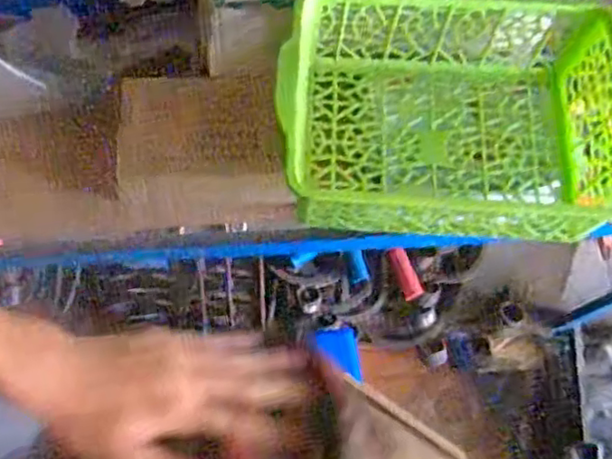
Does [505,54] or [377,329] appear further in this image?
[377,329]

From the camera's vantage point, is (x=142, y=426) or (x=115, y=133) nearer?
(x=142, y=426)

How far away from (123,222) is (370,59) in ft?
1.02

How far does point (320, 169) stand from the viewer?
24.55 inches

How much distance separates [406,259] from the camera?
120.9cm

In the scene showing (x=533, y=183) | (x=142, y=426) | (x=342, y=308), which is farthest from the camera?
(x=342, y=308)

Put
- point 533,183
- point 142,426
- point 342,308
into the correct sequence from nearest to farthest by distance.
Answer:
point 142,426, point 533,183, point 342,308

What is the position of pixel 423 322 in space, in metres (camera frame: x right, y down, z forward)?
(0.215, 0.174, 1.208)

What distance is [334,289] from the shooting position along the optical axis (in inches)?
47.74

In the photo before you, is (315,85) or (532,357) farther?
(532,357)

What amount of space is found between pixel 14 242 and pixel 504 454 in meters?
0.97

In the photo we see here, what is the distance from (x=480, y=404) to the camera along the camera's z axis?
4.074 ft

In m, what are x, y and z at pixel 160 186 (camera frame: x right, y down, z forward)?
(-0.162, -0.047, 0.703)

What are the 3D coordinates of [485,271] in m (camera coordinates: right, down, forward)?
(0.326, 0.081, 1.221)

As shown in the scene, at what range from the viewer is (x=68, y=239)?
0.69m

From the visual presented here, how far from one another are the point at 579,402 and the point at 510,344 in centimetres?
15.2

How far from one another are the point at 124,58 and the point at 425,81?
0.33 metres

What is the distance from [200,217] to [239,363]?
0.29 m

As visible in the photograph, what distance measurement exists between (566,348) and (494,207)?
767 mm

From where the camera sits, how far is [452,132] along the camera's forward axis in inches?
25.79

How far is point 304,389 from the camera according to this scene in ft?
1.44

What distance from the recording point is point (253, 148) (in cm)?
69.7

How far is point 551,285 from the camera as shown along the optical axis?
1.27 meters
